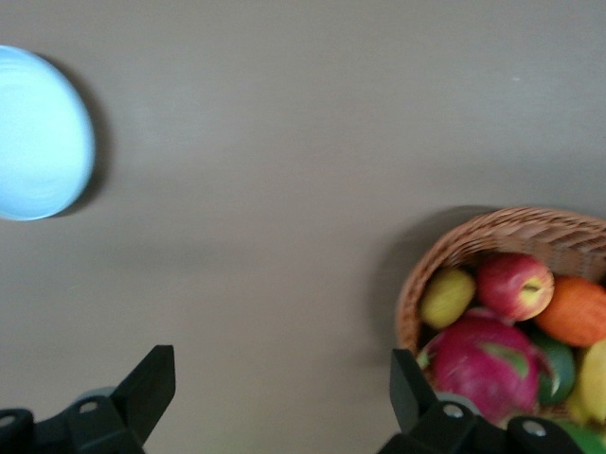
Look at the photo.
<question>Pick the apple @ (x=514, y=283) as your reference: is the blue plate @ (x=47, y=137) to the left or to the right in the frame?
1: left
2: right</question>
<answer>1: left</answer>
<question>Is the green fruit @ (x=445, y=302) narrow enough for gripper fingers that max out at 10 cm?
1: No
2: Yes</question>
<answer>2: Yes</answer>
<question>In screen terms, is the blue plate @ (x=47, y=137) up or down from the apple?
1: down
2: up</question>
<answer>2: up</answer>
